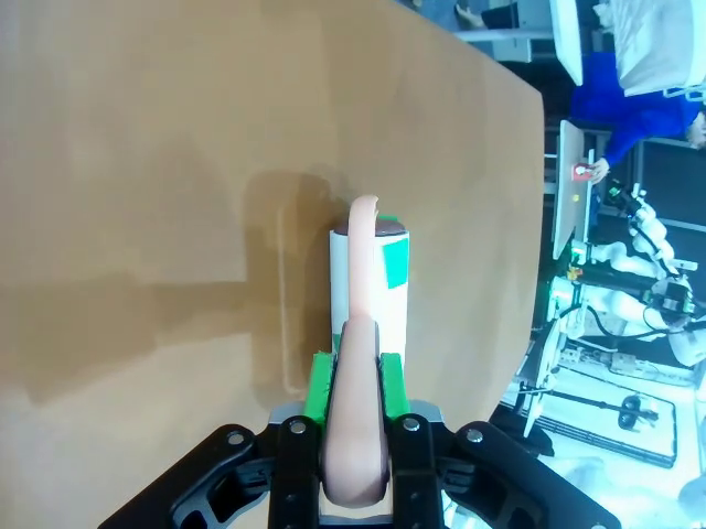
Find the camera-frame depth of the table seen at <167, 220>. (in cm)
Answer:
14.5 cm.
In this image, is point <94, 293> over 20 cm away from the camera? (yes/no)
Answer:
No
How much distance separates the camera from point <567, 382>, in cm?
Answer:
Its depth is about 365.0 cm.
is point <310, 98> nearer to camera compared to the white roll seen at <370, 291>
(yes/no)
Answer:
No
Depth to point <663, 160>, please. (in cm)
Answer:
Roughly 309.0 cm.
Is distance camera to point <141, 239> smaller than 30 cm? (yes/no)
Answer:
Yes
